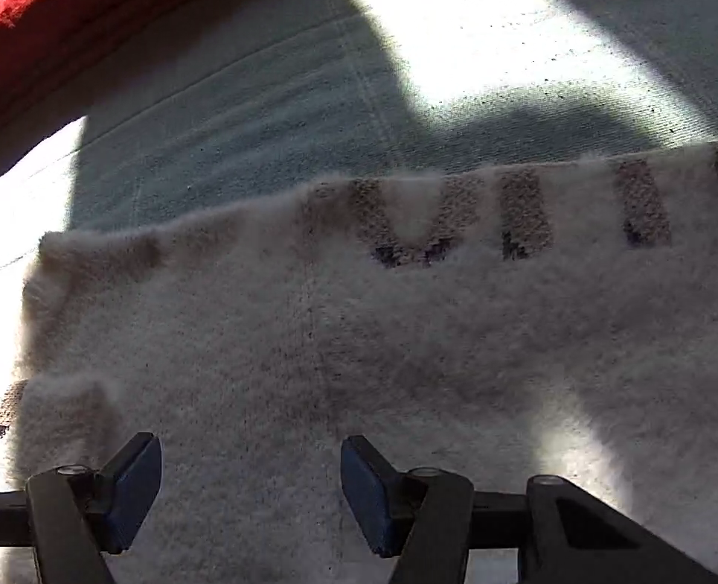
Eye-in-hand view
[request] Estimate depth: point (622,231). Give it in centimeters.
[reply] About 18.7 cm
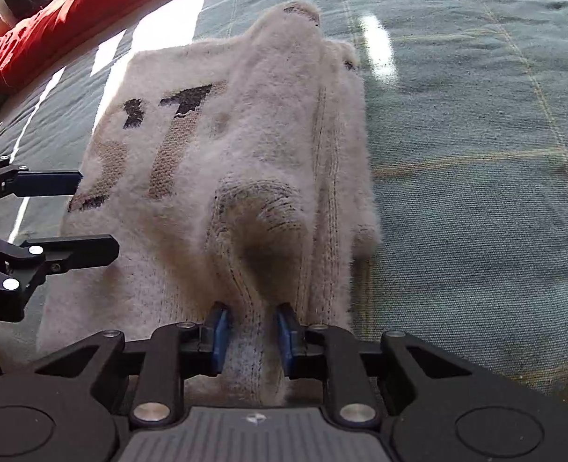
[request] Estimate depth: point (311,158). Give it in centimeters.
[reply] About 16.7 cm
